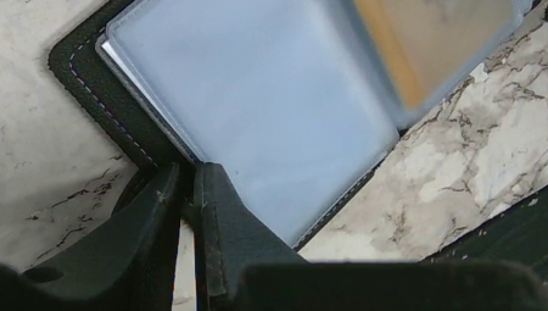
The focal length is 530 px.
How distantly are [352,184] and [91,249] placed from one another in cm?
11.7

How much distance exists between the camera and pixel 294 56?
0.155 metres

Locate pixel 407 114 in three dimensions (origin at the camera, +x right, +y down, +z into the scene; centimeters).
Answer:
(4.5, -1.5, 18.6)

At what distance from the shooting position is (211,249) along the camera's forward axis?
0.087 meters

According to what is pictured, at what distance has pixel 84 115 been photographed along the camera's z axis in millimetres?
134

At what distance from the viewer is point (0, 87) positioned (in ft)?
0.394

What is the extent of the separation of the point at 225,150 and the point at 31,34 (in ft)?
0.202

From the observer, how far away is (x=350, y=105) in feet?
0.565

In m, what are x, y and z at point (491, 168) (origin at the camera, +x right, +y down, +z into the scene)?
(0.093, 0.005, 0.241)

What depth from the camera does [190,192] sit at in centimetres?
15.1

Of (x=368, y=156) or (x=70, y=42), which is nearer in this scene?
(x=70, y=42)

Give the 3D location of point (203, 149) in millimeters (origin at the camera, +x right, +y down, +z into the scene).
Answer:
(-20, -2, 148)

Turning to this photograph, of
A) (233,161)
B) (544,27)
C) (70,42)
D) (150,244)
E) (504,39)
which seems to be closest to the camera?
(150,244)

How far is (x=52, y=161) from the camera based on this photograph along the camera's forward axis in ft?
0.439

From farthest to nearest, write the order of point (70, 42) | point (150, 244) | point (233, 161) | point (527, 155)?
point (527, 155)
point (233, 161)
point (70, 42)
point (150, 244)

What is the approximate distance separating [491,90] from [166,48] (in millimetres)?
146

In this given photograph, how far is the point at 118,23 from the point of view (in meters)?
0.126

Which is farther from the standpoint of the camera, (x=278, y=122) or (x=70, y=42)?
(x=278, y=122)

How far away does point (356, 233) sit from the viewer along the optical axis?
207 millimetres

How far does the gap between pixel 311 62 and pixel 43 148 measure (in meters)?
0.080

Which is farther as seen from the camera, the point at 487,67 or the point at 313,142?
the point at 487,67
